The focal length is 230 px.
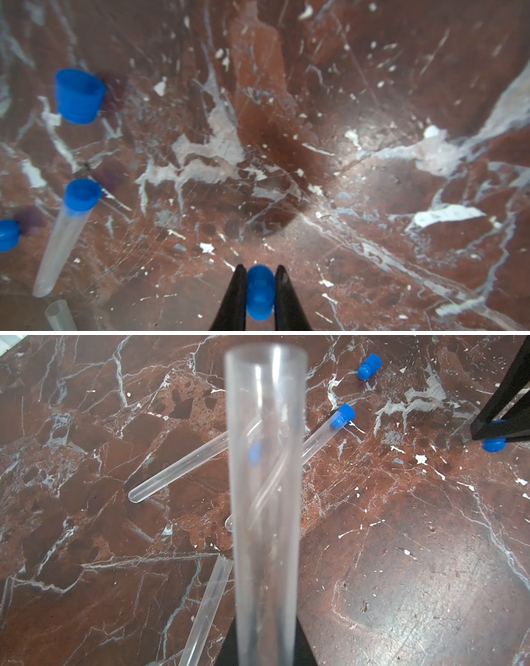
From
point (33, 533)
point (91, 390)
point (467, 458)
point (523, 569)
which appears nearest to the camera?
point (523, 569)

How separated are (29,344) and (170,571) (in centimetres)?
37.3

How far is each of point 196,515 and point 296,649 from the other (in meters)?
0.178

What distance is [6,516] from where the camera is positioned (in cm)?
25.1

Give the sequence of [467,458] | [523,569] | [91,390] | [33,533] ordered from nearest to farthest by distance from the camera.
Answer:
[523,569] → [467,458] → [33,533] → [91,390]

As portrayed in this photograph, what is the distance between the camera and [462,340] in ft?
0.762

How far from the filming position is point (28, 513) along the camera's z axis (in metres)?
0.248

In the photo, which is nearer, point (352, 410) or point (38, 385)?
point (352, 410)

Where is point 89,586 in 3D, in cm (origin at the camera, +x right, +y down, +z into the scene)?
(-16.8, 7.6, 22.2)

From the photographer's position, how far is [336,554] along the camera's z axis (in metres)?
0.201

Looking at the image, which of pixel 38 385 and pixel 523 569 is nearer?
pixel 523 569

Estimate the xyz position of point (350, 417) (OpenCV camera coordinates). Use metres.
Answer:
(0.082, -0.076, 0.216)

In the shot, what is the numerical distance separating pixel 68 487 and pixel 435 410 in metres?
0.391

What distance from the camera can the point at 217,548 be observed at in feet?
0.706

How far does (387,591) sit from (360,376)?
0.195m

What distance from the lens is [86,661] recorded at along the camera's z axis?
208 mm

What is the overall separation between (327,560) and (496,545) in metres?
0.139

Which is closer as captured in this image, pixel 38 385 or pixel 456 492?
pixel 456 492

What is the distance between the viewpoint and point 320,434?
0.215 metres

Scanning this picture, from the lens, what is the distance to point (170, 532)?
224mm

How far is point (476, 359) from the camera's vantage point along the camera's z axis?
22.5 centimetres

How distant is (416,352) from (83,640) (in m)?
0.422

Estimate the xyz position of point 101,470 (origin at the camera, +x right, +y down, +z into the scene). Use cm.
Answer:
(-18.0, -3.1, 24.9)
